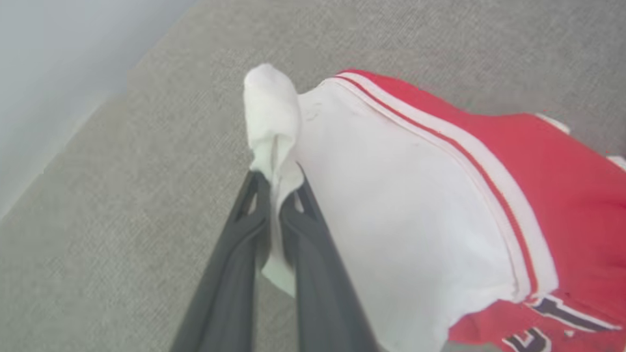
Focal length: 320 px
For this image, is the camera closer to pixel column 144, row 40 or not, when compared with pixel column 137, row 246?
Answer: no
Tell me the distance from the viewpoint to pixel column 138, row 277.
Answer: It's roughly 0.213m from the lens.
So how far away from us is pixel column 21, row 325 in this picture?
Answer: 0.215m from the camera.
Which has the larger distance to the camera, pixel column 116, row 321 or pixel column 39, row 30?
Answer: Pixel column 39, row 30, it's more distant.
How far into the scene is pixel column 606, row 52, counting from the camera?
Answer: 0.221m or so.
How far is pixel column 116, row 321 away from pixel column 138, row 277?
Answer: I'd say 0.031m.
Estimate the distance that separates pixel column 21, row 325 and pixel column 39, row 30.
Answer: I'd say 0.297m.
